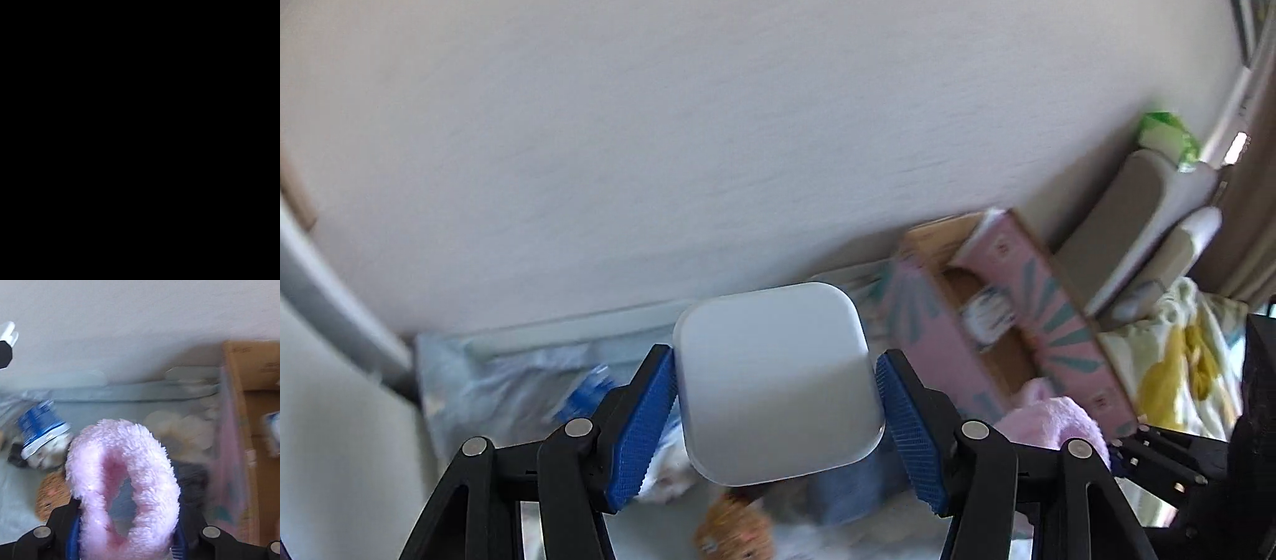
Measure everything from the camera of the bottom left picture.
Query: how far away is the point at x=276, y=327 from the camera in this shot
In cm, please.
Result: It's 23.9 centimetres away.
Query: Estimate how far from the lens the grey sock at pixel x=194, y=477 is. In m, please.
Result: Depth: 0.230 metres.
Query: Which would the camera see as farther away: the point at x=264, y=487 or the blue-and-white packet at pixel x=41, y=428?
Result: That would be the blue-and-white packet at pixel x=41, y=428.
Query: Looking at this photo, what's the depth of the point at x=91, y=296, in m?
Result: Roughly 0.260 metres.
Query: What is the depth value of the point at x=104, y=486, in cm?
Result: Roughly 10.6 centimetres.
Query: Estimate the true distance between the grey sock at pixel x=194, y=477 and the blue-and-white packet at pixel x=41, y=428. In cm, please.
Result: Roughly 20.9 centimetres.
